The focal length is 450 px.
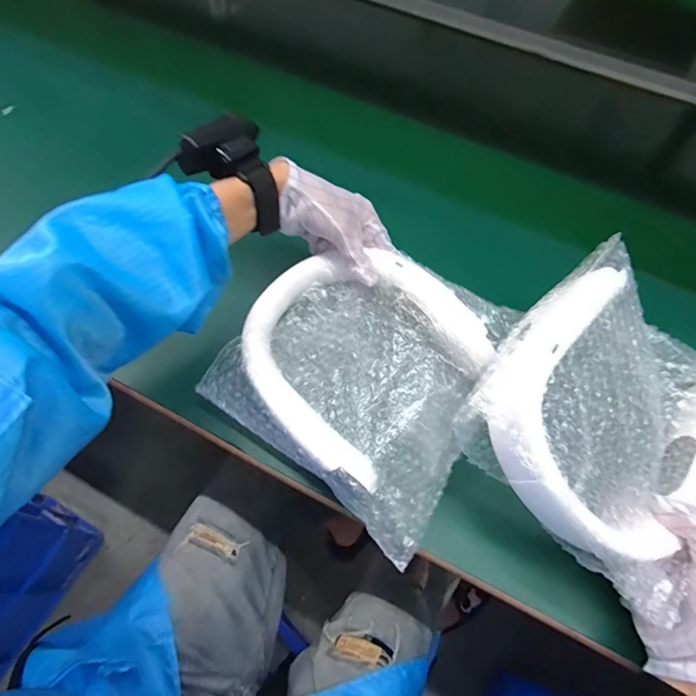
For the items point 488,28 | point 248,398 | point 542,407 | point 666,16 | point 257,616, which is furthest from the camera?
point 666,16

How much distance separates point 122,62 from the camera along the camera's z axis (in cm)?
77.5

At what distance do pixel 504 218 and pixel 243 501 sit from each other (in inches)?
20.24

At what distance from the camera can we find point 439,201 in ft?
1.999

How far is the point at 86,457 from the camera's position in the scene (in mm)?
1017

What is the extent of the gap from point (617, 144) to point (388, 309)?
142.8 centimetres

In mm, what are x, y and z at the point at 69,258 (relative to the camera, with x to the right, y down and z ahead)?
(-159, -51, 256)

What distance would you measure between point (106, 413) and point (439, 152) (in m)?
0.508

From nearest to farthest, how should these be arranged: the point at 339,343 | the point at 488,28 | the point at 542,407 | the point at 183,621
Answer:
1. the point at 542,407
2. the point at 339,343
3. the point at 183,621
4. the point at 488,28

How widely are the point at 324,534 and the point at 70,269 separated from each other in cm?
93.3

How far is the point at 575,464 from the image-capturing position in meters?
0.288

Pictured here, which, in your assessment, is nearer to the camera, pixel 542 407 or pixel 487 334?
pixel 542 407

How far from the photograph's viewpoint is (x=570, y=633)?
348mm

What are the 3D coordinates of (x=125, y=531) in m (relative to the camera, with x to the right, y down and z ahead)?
(-0.500, 0.412, 1.007)

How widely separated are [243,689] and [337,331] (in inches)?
14.84

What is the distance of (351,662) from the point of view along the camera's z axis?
48.5 cm

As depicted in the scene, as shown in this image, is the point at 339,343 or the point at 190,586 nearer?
the point at 339,343

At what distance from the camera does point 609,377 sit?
32.8 cm

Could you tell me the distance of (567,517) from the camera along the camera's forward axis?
28.1 centimetres

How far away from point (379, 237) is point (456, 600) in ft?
2.987

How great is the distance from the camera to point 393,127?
596 mm

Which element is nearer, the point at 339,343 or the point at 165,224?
the point at 165,224

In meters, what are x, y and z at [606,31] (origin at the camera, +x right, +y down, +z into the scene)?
(0.699, -0.855, 1.211)
